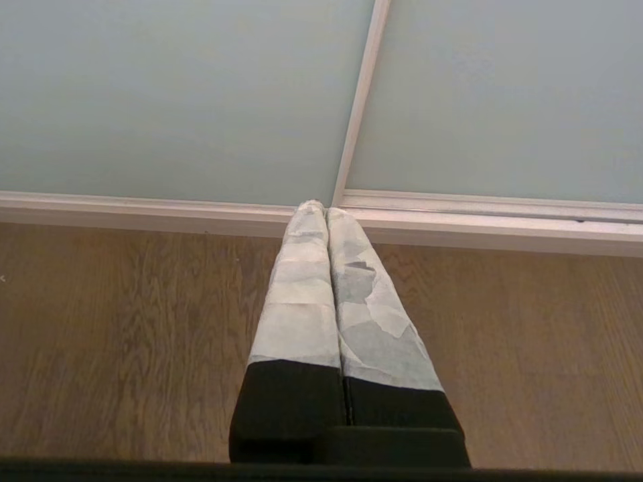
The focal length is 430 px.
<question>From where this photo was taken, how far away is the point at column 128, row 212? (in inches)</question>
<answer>29.5</answer>
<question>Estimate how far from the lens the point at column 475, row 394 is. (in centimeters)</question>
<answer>75.0</answer>
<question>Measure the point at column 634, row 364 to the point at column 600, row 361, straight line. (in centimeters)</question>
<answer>6.0</answer>
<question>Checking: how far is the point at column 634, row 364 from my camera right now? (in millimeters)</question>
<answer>811</answer>
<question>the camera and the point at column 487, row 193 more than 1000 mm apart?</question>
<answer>No.</answer>
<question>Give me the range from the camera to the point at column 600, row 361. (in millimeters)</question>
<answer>808</answer>
